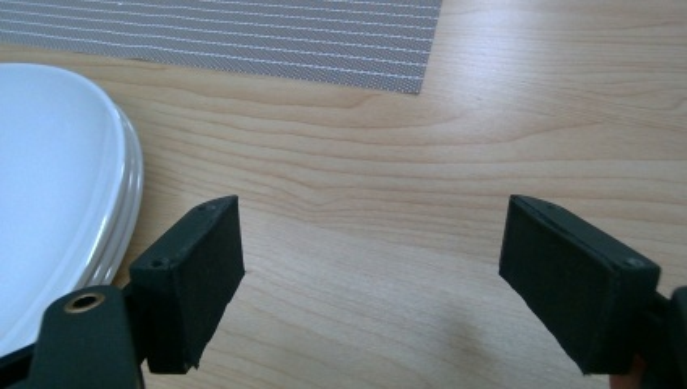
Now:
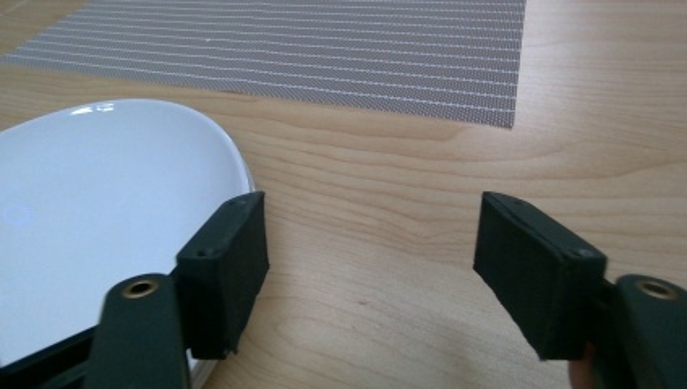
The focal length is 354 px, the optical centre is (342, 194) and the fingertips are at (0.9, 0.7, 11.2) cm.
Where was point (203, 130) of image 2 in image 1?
[86, 97]
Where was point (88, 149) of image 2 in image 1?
out of view
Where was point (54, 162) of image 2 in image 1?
out of view
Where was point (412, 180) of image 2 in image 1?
[312, 148]
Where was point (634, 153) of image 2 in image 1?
[528, 119]
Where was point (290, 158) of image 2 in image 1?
[193, 127]
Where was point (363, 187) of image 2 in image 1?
[264, 156]
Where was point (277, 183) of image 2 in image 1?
[176, 154]
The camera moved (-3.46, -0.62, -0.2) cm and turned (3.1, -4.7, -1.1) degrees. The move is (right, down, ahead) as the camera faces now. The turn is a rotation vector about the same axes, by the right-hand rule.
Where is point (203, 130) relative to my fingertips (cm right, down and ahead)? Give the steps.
In image 1: (86, 97)
Lens distortion: small
Corrected for the turn = (86, 97) rotated by (-3.1, 4.7, 1.1) degrees = (132, 118)
Parallax in x = 132 − 203 = -71 px
Pixels from centre = 132 − 342 = -210 px
Depth = (focal length × move right − pixels from centre × move ahead) ÷ parallax = (354 × (-3.46) − (-210) × (-0.2)) ÷ (-71) = (-1224.84 − 42) ÷ (-71) = -1266.84 ÷ (-71) = 17.8 cm
Right of the camera = (x − centre x) × depth ÷ focal length = (203 − 342) × 17.8 ÷ 354 = -7.0 cm
Down from the camera = (y − centre y) × depth ÷ focal length = (130 − 194) × 17.8 ÷ 354 = -3.2 cm
From the fingertips = (right, down, depth) − fingertips = (-7.0, -3.2, 17.8) − (0.9, 0.7, 11.2) = (-7.9, -3.9, 6.6) cm
Between the fingers? no
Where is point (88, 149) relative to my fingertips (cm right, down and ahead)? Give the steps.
In image 1: out of view, so can't triangulate
Estimated depth ≈ 19.7 cm
Right of the camera ≈ -14.3 cm
Down from the camera ≈ -2.5 cm
From the fingertips = (right, down, depth) − fingertips = (-14.3, -2.5, 19.7) − (0.9, 0.7, 11.2) = (-15.2, -3.2, 8.5) cm
Between the fingers? no
